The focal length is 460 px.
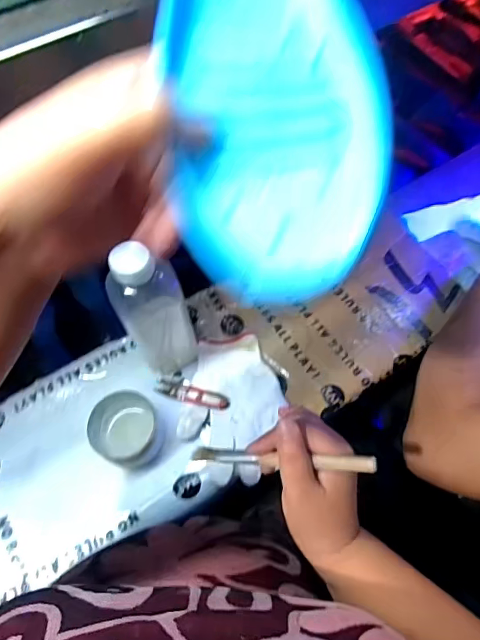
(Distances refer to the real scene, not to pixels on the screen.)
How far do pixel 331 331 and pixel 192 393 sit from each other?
212 millimetres

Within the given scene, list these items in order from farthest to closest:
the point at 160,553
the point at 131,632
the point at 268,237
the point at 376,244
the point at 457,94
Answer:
the point at 457,94
the point at 376,244
the point at 160,553
the point at 131,632
the point at 268,237

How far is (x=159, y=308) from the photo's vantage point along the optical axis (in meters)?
0.52

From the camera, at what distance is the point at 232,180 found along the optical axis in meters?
0.19

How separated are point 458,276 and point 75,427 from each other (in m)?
0.59

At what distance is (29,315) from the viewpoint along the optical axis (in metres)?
0.23

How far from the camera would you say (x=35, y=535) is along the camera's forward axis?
1.781 ft

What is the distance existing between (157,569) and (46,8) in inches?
16.06

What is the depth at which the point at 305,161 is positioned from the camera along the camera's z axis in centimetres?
18.8

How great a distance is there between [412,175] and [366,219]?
740 mm

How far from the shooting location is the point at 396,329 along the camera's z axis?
25.67 inches

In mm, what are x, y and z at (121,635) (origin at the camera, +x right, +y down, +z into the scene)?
(-60, 159, 232)

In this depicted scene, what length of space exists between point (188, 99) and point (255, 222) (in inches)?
2.35

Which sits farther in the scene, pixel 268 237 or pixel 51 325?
pixel 51 325

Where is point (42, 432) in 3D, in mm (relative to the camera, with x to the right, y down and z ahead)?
(-257, 146, 596)

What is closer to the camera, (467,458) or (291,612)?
(291,612)

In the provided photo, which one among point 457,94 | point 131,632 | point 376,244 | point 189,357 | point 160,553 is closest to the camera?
point 131,632

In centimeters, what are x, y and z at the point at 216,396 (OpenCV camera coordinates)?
(-3.0, 10.0, 59.4)

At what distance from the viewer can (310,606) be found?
28.6 centimetres

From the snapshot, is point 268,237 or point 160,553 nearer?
point 268,237

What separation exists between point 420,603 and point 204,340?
39.8 cm

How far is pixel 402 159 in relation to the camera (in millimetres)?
836

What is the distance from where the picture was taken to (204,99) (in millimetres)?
193
